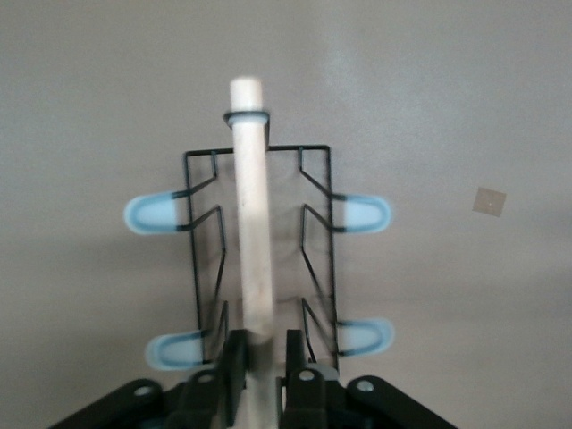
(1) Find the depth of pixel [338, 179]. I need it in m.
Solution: 0.321 meters, roughly.
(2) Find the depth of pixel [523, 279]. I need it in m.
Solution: 0.339 meters, roughly.
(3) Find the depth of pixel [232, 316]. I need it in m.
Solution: 0.333 meters, roughly.
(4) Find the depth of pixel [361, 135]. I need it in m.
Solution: 0.317 meters, roughly.
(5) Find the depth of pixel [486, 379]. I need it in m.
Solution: 0.350 meters, roughly.
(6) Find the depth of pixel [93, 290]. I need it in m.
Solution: 0.326 meters, roughly.
